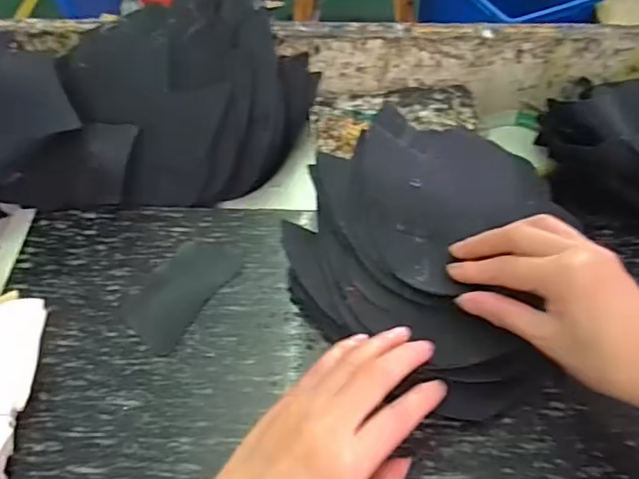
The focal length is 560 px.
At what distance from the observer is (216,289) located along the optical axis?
42.8 cm

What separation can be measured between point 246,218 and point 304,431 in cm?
22.4

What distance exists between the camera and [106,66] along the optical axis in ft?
1.478

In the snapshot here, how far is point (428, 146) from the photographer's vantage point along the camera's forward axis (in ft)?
1.450

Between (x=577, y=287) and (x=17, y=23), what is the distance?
0.513 metres

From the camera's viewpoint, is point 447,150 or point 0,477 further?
point 447,150

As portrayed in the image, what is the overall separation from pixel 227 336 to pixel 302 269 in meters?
0.072

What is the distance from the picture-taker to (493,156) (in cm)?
44.2

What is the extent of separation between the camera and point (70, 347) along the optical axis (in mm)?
403

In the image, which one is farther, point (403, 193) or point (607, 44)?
point (607, 44)

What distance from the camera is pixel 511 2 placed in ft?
3.883

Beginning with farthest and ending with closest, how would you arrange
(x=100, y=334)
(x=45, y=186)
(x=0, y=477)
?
(x=45, y=186) > (x=100, y=334) > (x=0, y=477)

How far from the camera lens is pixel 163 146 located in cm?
46.0

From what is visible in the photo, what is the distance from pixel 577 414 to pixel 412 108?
11.25 inches

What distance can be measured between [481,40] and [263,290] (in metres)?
0.284

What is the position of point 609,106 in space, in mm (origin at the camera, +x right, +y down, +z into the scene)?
(224, -103, 430)

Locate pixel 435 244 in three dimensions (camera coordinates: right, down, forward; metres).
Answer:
(0.081, 0.003, 0.389)

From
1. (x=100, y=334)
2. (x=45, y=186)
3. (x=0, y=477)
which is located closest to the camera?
(x=0, y=477)

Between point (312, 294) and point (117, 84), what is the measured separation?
23.5 cm

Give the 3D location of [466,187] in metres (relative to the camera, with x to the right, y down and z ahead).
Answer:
(0.110, -0.039, 0.417)

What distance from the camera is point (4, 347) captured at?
1.246ft

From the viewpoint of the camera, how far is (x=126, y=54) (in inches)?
17.64

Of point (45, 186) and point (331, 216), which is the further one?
point (45, 186)
